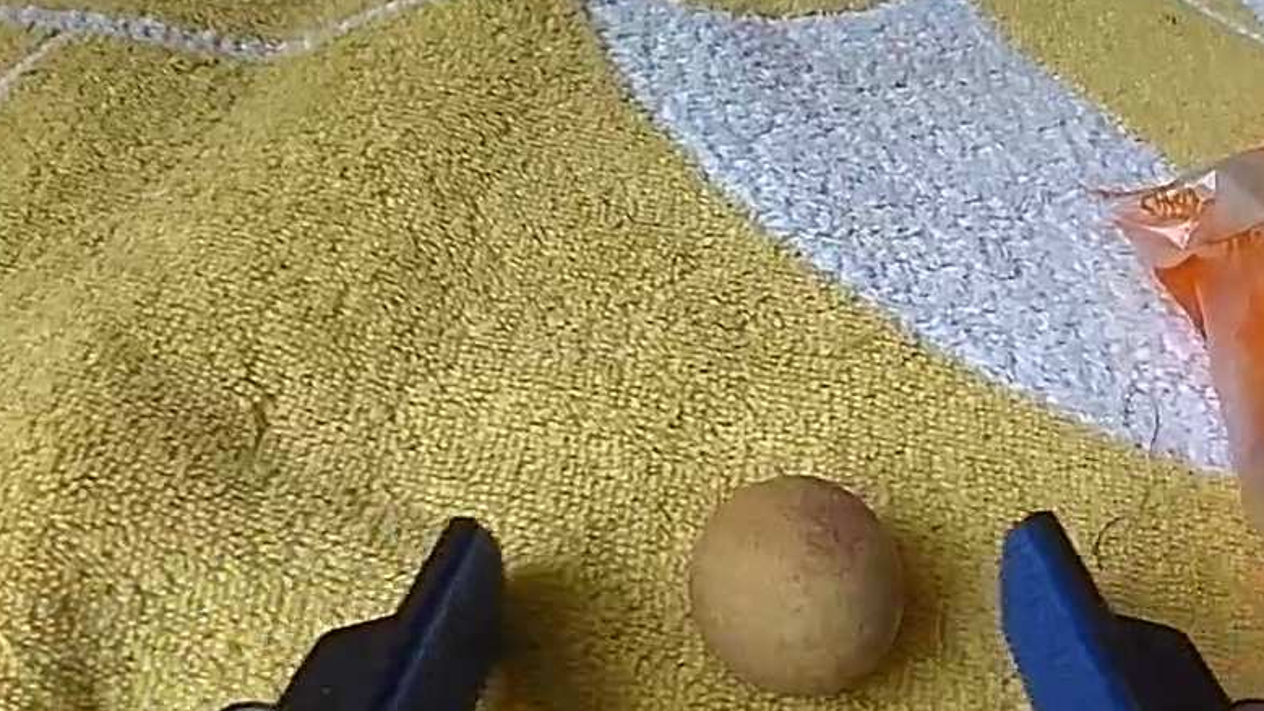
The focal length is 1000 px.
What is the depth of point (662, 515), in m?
0.139
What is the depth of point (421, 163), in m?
0.173
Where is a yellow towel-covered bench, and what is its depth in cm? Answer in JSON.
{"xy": [276, 213], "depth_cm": 16.0}
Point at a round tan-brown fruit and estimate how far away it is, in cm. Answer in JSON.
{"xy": [795, 581], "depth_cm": 11.2}
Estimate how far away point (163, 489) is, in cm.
12.1
